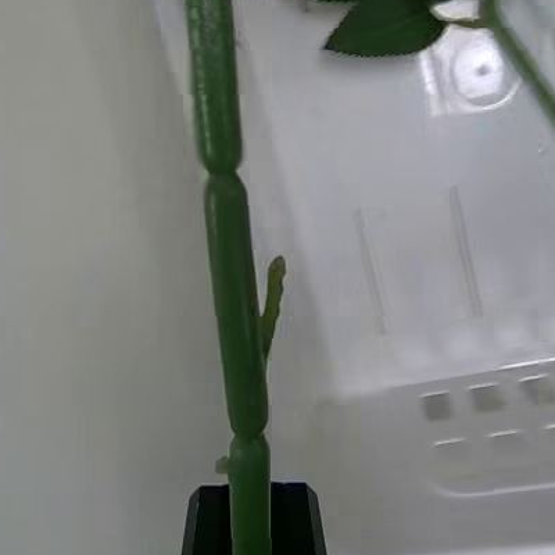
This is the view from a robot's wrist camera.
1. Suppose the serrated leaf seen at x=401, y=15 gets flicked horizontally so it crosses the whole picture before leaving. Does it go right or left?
Left
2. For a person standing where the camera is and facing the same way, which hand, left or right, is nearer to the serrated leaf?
Right
